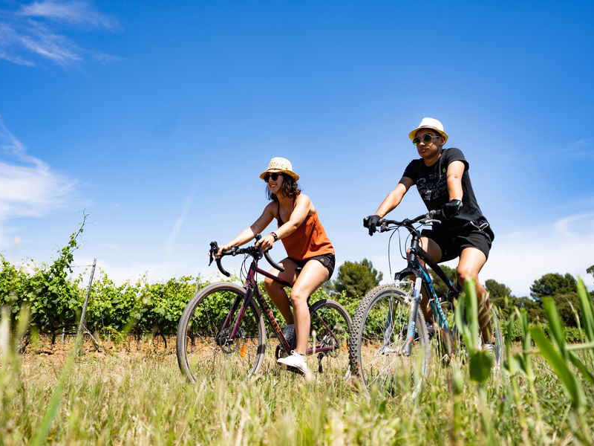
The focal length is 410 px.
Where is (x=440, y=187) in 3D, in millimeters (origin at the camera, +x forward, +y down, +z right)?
(3749, -317, 1300)

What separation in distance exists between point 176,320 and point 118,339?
1842mm

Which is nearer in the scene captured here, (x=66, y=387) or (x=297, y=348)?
(x=66, y=387)

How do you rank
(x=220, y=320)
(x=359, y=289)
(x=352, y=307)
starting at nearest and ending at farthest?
(x=220, y=320)
(x=352, y=307)
(x=359, y=289)

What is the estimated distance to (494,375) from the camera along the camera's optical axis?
227cm

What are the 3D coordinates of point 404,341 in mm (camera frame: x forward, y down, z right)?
(3050, 875, 791)

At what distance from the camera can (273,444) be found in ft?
4.01

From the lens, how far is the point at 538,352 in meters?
1.06

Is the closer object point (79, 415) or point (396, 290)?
point (79, 415)

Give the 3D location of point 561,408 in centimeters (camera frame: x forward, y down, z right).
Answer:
(161, 72, 102)

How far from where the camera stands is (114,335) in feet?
26.6

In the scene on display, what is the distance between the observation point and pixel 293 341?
13.4 feet

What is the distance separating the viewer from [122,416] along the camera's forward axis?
1.78 meters

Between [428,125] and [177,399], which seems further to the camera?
[428,125]

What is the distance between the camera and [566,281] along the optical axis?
51993 mm

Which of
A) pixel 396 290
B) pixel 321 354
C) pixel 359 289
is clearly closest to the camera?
pixel 396 290

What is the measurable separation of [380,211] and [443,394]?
2.10 m

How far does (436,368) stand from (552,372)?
90 cm

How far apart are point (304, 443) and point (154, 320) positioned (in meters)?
8.44

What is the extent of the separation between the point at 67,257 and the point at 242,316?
19.5 feet

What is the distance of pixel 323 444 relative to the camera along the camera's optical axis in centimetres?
131

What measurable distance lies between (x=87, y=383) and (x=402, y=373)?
2013mm

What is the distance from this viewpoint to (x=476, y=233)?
360cm
